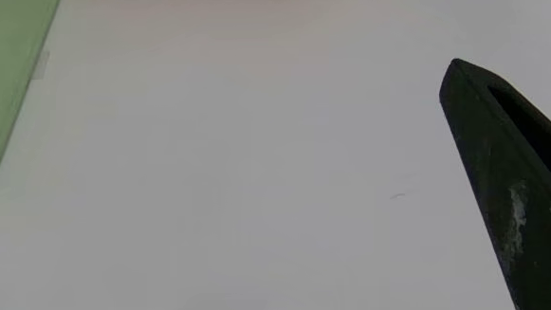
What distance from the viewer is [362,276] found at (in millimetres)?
281

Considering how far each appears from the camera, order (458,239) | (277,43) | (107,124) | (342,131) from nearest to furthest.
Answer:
1. (458,239)
2. (107,124)
3. (342,131)
4. (277,43)

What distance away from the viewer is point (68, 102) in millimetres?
340

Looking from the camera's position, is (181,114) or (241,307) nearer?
(241,307)

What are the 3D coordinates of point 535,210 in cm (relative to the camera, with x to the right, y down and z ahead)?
(3.6, 0.8, 9.7)

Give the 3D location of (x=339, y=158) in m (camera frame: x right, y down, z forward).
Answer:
(0.031, 0.001, 0.337)

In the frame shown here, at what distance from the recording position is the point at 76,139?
1.043 feet

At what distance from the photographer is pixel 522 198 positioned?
10.0cm

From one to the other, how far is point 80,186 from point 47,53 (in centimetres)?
12.5

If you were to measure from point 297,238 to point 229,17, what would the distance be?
20.1 cm

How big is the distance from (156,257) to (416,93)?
198 millimetres

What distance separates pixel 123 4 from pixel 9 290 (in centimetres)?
25.1

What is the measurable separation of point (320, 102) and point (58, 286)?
187 mm

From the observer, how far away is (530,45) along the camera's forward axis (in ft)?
1.467

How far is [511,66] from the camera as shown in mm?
426

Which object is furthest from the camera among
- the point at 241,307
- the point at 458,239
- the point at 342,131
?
the point at 342,131

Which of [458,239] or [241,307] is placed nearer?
[241,307]

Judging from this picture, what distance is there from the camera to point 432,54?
42.5 centimetres

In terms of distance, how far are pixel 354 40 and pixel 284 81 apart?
73 millimetres

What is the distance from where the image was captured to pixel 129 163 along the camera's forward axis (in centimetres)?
31.2

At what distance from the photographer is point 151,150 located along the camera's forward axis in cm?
32.1

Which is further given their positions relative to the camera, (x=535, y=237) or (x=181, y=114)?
(x=181, y=114)

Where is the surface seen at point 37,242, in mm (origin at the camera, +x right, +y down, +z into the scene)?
(-107, 40, 266)
